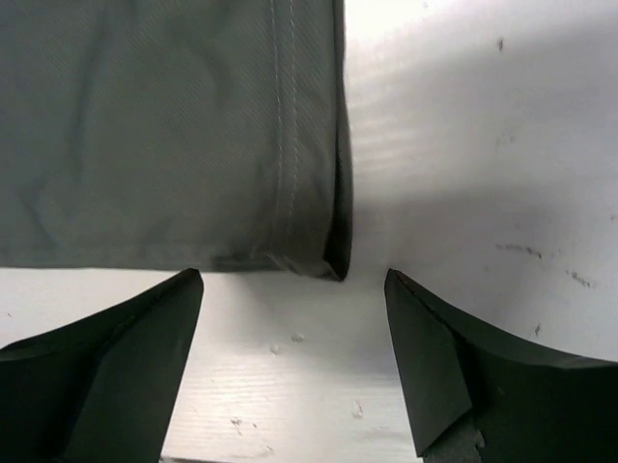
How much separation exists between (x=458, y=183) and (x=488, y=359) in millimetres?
71

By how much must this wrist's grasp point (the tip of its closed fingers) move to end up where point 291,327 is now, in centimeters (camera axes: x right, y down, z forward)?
(-0.2, 2.5, 2.6)

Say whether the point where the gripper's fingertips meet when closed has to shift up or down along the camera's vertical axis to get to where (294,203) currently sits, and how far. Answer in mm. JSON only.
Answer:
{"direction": "up", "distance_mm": 30}

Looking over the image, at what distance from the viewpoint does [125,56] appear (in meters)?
0.134

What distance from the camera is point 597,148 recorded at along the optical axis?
0.109 m

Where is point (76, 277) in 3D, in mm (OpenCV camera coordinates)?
(-124, 21, 199)

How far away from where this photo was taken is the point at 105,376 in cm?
7.9

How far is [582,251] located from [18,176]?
0.235m

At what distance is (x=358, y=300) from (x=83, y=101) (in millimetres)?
136

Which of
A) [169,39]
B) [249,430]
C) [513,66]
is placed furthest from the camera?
[249,430]

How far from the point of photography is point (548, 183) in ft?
0.384

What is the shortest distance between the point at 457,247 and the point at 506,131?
1.66 inches

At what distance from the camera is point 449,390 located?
8.4cm

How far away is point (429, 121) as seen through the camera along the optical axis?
0.386ft

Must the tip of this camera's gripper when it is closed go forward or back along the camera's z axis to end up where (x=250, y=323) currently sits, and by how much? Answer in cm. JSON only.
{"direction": "forward", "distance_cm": 3.2}

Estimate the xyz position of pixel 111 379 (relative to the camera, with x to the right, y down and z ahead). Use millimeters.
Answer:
(-43, 31, 82)

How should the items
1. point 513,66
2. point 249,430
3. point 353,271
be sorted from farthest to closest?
point 249,430
point 353,271
point 513,66

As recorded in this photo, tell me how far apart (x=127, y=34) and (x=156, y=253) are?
91mm

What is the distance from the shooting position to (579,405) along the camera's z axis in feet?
0.159

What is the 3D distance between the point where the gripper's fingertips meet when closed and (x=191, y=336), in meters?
0.043

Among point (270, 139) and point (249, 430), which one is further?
point (249, 430)

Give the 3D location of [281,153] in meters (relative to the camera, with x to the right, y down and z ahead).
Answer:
(-0.010, -0.030, 0.136)

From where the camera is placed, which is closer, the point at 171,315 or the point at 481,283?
the point at 171,315

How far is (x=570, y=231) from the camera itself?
0.122m

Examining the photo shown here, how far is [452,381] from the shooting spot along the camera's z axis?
82 millimetres

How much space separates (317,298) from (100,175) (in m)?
0.108

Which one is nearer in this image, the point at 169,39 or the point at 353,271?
the point at 169,39
